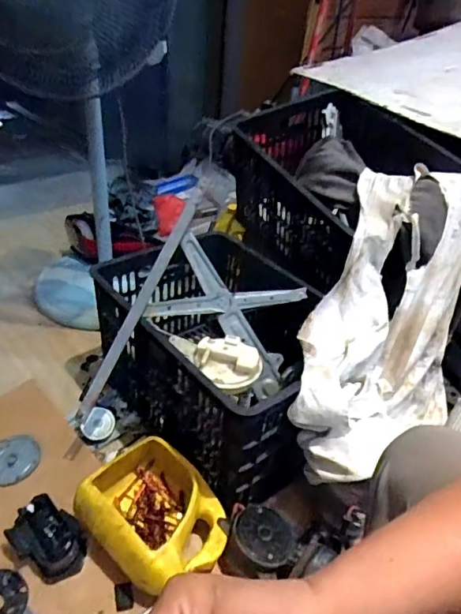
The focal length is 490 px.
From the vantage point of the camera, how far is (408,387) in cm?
102.4

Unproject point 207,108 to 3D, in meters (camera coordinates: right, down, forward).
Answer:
(-0.094, -0.805, 1.976)

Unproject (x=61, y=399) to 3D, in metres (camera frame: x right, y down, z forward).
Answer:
(-0.383, 0.211, 1.107)

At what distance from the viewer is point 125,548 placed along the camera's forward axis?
2.328ft

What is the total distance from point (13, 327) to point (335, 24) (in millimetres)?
1442

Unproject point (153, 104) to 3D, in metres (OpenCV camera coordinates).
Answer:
(-0.307, -0.808, 1.944)

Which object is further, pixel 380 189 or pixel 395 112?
pixel 395 112

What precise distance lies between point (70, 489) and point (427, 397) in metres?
0.78

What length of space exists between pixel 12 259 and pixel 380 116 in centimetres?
116.6

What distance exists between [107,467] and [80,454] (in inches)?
7.67

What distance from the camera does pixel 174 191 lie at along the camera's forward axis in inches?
70.43

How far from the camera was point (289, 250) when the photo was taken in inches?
46.57

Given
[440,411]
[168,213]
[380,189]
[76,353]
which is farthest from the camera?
[168,213]

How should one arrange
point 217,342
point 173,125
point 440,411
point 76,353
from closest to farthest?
point 217,342
point 440,411
point 76,353
point 173,125

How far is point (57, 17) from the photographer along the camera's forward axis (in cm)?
89.7

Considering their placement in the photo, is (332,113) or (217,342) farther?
(332,113)

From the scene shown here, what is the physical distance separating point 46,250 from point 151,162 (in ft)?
2.58

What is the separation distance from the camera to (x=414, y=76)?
1.37 meters

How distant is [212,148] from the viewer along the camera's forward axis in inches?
68.01

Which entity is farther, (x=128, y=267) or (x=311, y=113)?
(x=311, y=113)

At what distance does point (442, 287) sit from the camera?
3.130 ft

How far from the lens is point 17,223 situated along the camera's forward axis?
1.77 metres

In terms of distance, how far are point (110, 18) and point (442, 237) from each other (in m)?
0.76
